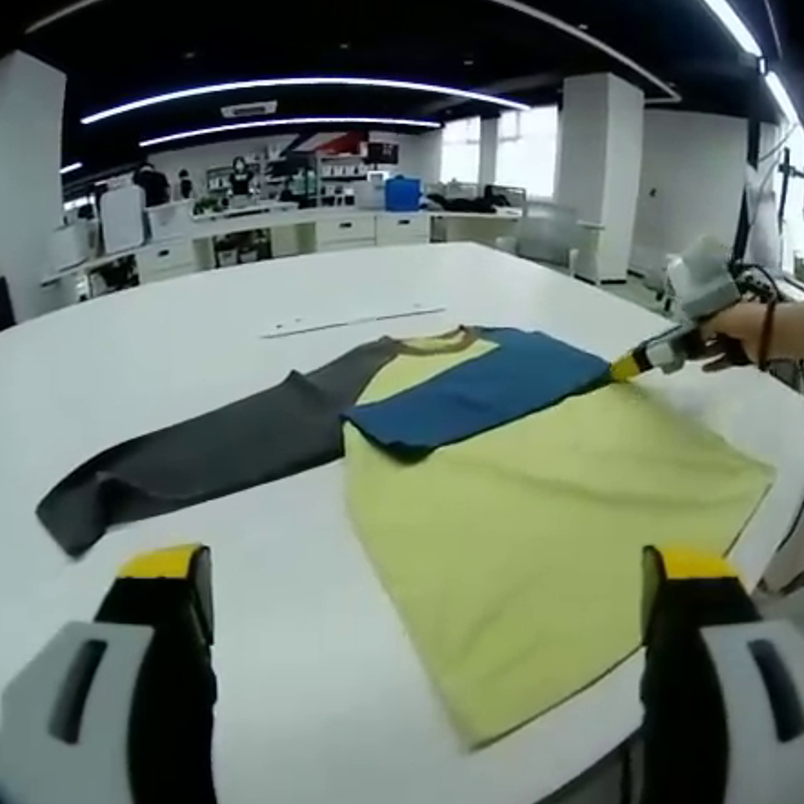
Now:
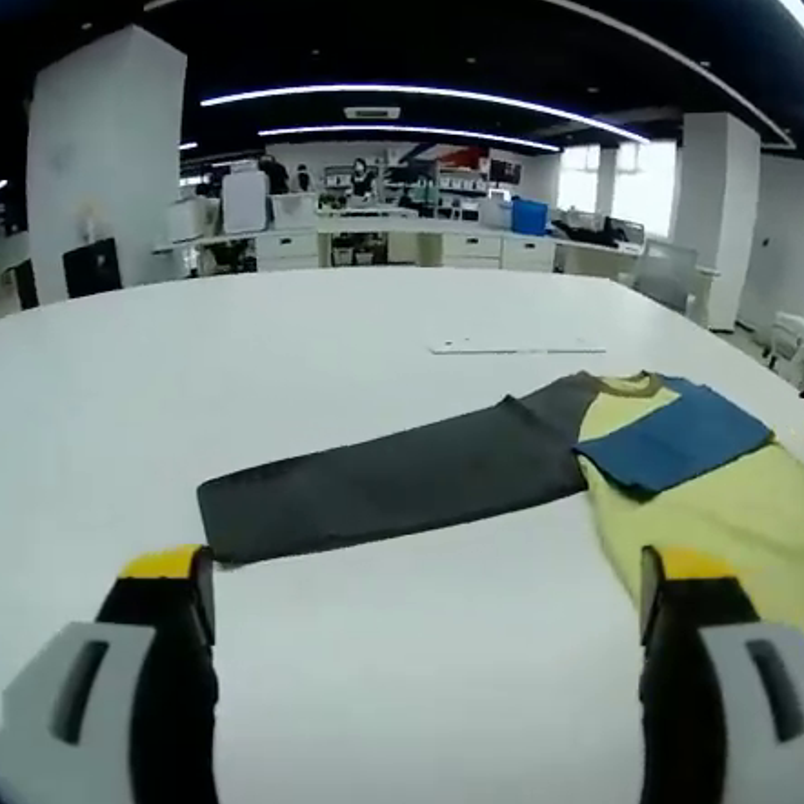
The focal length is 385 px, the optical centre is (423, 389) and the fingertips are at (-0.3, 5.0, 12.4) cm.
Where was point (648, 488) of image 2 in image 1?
[418, 446]
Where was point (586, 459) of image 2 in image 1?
[350, 424]
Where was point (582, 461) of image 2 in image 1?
[346, 427]
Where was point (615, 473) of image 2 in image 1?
[380, 435]
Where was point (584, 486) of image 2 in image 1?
[342, 452]
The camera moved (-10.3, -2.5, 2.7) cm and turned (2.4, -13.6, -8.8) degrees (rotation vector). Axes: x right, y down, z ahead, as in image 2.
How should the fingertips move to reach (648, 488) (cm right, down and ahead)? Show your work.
In image 1: (418, 446)
Lens distortion: too large to triangulate
Depth ≈ 28.5 cm
Right of the camera ≈ 19.6 cm
Down from the camera ≈ 8.6 cm
From the fingertips = (right, down, depth) - fingertips = (19.6, 8.6, 28.5) - (-0.3, 5.0, 12.4) = (19.9, 3.6, 16.1) cm
Between the fingers? no
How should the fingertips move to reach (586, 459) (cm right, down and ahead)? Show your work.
In image 1: (350, 424)
Lens distortion: too large to triangulate
Depth ≈ 32.0 cm
Right of the camera ≈ 14.7 cm
Down from the camera ≈ 6.3 cm
From the fingertips = (right, down, depth) - fingertips = (14.7, 6.3, 32.0) - (-0.3, 5.0, 12.4) = (15.0, 1.3, 19.6) cm
Between the fingers? no
